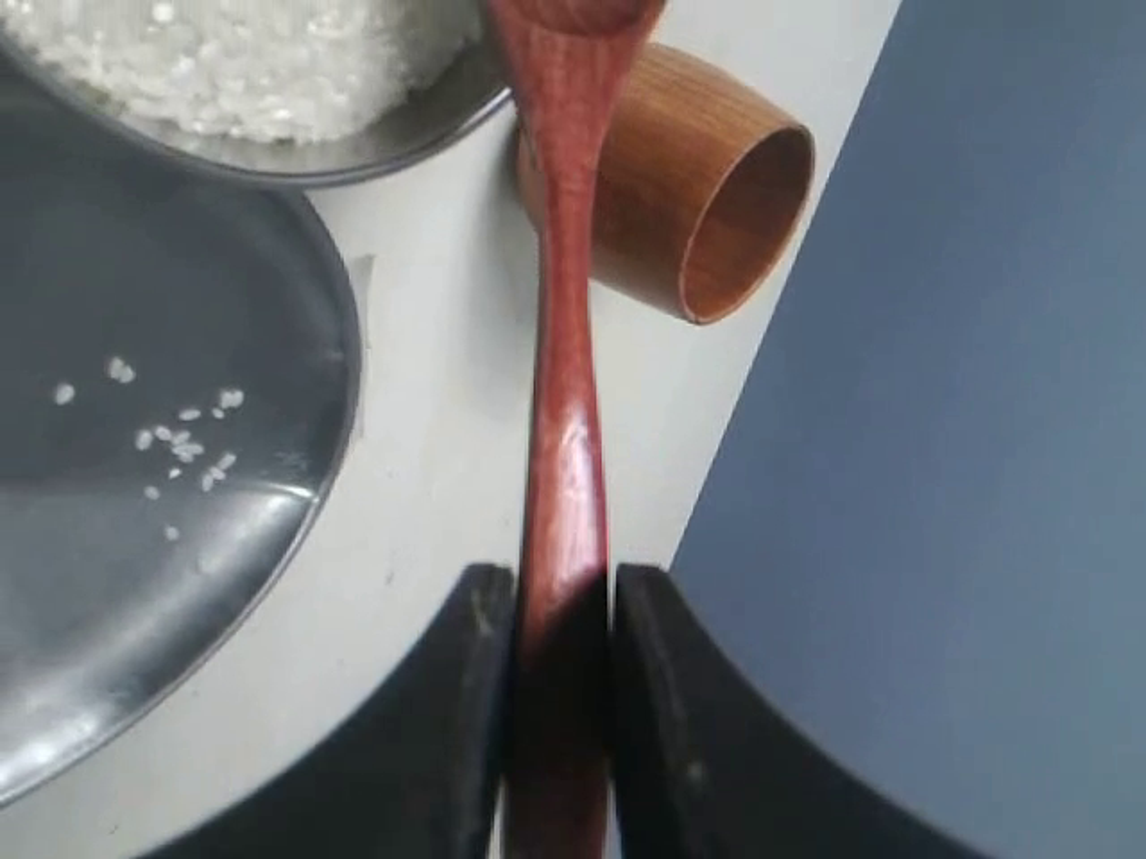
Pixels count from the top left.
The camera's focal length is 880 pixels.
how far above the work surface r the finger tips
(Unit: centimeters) 15 cm
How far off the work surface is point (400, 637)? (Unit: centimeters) 0 cm
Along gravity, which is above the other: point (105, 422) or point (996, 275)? point (996, 275)
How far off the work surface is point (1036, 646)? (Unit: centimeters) 22 cm
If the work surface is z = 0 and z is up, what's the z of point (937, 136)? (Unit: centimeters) 4 cm
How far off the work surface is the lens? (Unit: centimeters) 19 cm
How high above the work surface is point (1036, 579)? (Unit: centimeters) 20 cm
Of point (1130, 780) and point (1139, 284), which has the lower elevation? point (1139, 284)
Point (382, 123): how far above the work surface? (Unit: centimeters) 6 cm
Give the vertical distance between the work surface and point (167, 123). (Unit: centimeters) 6 cm
